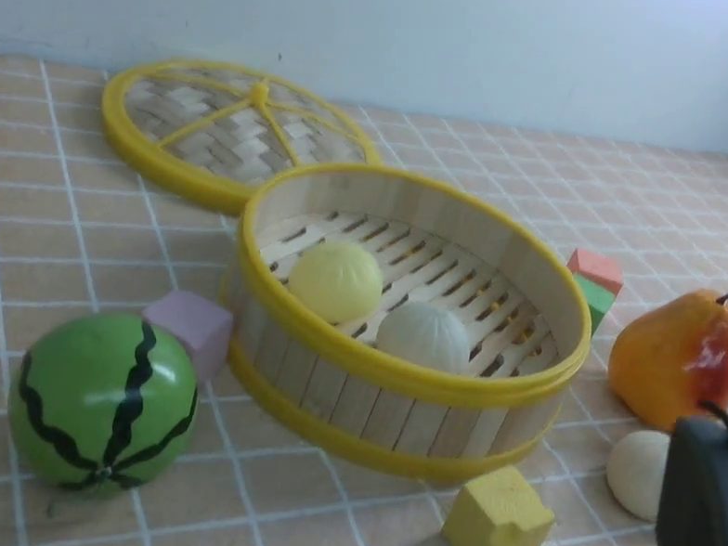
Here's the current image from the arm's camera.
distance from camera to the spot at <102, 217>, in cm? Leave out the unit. 55.7
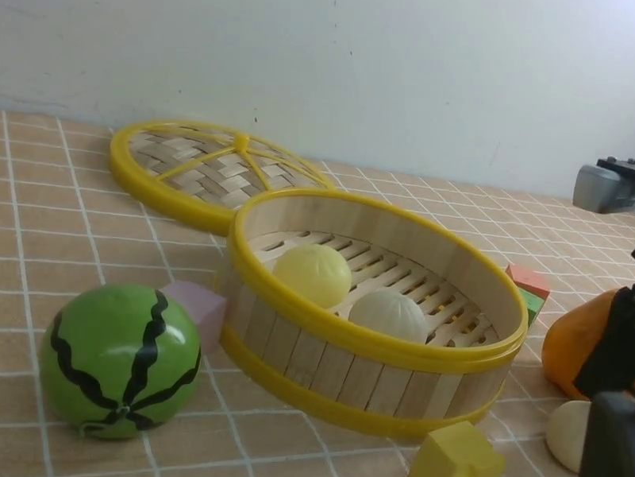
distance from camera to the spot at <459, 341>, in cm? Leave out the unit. 50.9
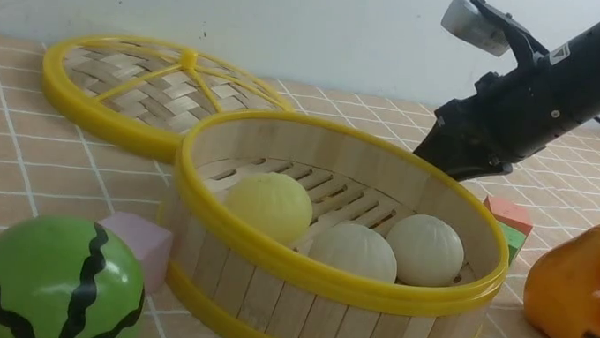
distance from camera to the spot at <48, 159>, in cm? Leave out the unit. 55.9
